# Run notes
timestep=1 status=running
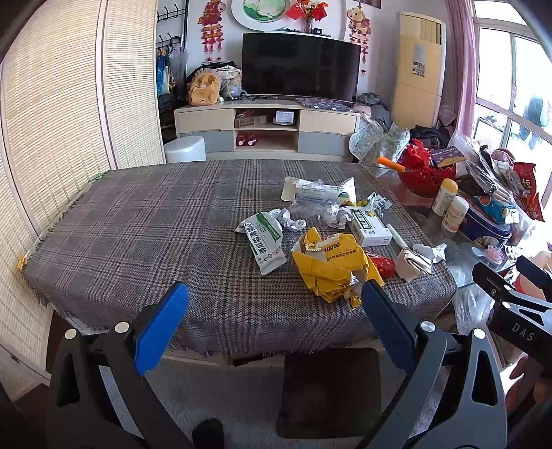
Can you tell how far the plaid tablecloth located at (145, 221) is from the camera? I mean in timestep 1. Maybe 0.393 m.
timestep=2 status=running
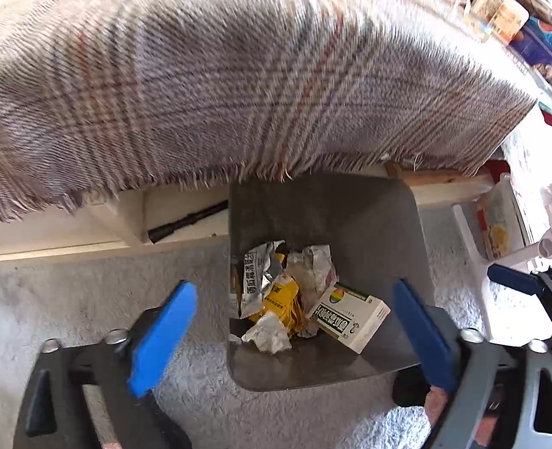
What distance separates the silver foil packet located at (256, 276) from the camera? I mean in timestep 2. 0.348 m, roughly.
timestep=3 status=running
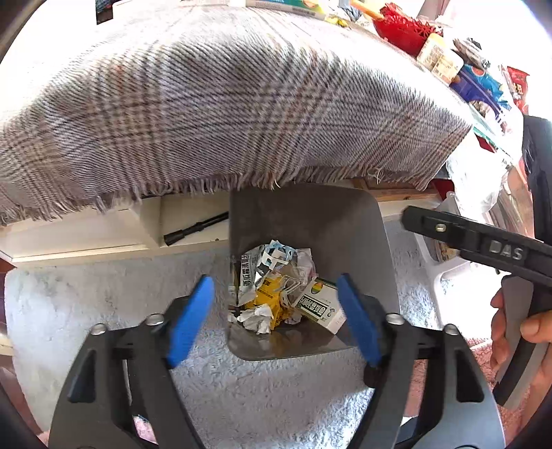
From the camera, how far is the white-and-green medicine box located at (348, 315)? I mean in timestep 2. Approximately 0.292 m.
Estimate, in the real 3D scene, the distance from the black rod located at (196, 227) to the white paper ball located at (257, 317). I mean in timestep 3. About 0.197 m apart.
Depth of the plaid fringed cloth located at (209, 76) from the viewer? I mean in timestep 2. 0.112 m.
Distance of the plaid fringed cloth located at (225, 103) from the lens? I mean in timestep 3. 0.124 m or so.
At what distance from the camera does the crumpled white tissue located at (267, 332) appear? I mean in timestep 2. The crumpled white tissue located at (267, 332) sits about 0.307 m away.
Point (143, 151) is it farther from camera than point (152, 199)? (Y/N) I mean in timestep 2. N
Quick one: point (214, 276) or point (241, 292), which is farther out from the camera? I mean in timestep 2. That's point (214, 276).
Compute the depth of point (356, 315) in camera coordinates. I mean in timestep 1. Close to 0.258 m.
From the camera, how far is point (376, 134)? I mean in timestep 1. The camera is 1.566 m from point (376, 134).
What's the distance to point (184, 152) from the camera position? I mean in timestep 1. About 1.250 m from the camera.
